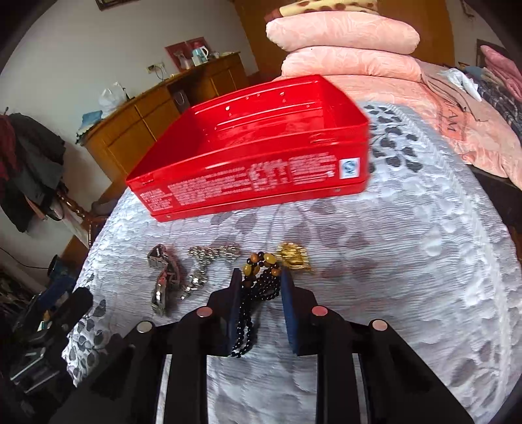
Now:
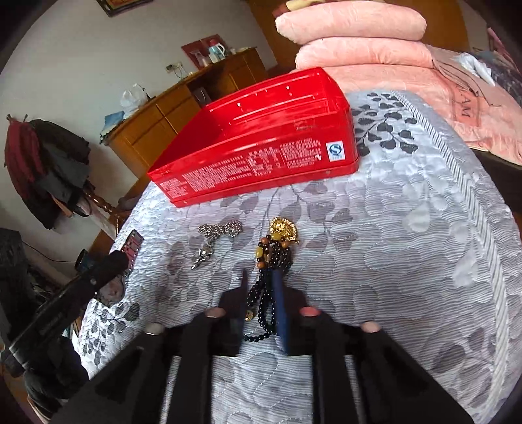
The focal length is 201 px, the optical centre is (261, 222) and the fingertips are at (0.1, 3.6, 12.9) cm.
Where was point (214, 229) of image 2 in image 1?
[208, 253]
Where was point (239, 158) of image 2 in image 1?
[240, 169]
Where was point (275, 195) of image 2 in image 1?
[277, 214]
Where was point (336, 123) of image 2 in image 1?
[356, 138]
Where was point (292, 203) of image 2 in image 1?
[298, 224]
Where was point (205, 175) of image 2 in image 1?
[195, 188]
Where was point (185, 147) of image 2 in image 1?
[167, 153]
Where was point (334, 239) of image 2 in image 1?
[351, 266]
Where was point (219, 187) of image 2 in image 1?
[211, 201]
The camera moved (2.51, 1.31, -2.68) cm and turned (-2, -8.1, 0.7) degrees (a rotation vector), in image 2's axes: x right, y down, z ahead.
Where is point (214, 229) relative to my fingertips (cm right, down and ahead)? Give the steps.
In image 1: (208, 253)
Lens distortion: small
Without the rotation = (208, 253) rotated by (2, 8.1, -0.7) degrees = (238, 246)
Disparity in x = 238 - 214 = 24 px
Pixels from centre = 238 - 261 = -23 px
Depth = (focal length * move right - pixels from centre * move ahead) / disparity = (201 * 2.51 - (-23) * (-2.68)) / 24 = (504.51 - 61.64) / 24 = 442.87 / 24 = 18.5 cm
Right of the camera = (x - centre x) * depth / focal length = (214 - 261) * 18.5 / 201 = -4.3 cm
Down from the camera = (y - centre y) * depth / focal length = (229 - 222) * 18.5 / 201 = 0.6 cm
Offset = (right, down, depth) - fingertips = (-4.3, 0.6, 18.5) - (0.1, 3.6, 12.9) = (-4.4, -3.0, 5.6) cm
Between the fingers? no
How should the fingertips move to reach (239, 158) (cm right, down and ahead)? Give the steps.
In image 1: (240, 169)
Lens distortion: small
Without the rotation = (240, 169) rotated by (2, 8.1, -0.7) degrees = (268, 162)
Disparity in x = 268 - 239 = 29 px
Pixels from centre = 268 - 261 = 7 px
Depth = (focal length * move right - pixels from centre * move ahead) / disparity = (201 * 2.51 - 7 * (-2.68)) / 29 = (504.51 - (-18.76)) / 29 = 523.27 / 29 = 18.0 cm
Right of the camera: about -2.0 cm
Down from the camera: about -6.0 cm
Offset = (right, down, depth) - fingertips = (-2.0, -6.0, 18.0) - (0.1, 3.6, 12.9) = (-2.1, -9.6, 5.1) cm
Between the fingers? no
